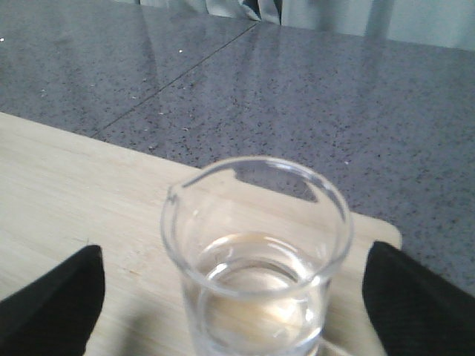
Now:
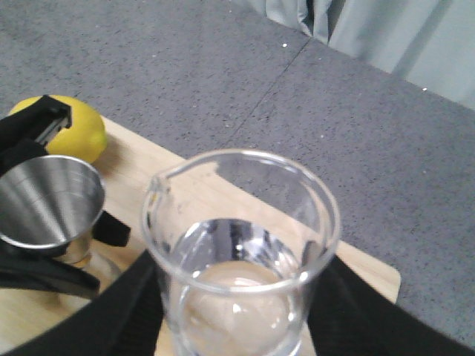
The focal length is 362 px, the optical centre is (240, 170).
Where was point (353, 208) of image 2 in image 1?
[314, 160]
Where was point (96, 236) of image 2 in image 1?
moved
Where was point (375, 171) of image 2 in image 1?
[347, 119]
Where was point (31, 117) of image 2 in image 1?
moved
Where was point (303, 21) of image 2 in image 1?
[244, 3]
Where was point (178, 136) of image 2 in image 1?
[58, 112]
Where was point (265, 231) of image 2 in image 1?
moved
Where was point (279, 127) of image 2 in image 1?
[207, 92]
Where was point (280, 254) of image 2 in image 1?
moved
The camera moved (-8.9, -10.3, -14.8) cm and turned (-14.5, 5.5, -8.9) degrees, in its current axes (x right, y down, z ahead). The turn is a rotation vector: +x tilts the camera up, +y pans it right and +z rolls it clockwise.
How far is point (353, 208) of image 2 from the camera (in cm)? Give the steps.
Match in image 1: (314, 160)
Lens distortion: small
With the camera's turn undone = (314, 160) rotated by (14.5, -5.5, 8.9) degrees = (288, 76)
Parallax in y = 76 − 208 = -132 px
Pixels from centre = 76 − 170 = -94 px
Depth = (focal length × move down − pixels from centre × move ahead) / parallax = (362 × (-10.3) − (-94) × (-14.8)) / (-132) = (-3728.6 − 1391.2) / (-132) = -5119.8 / (-132) = 38.8 cm
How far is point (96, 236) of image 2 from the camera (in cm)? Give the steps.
Match in image 1: it moved, so can't triangulate
Estimated depth ≈ 19.8 cm
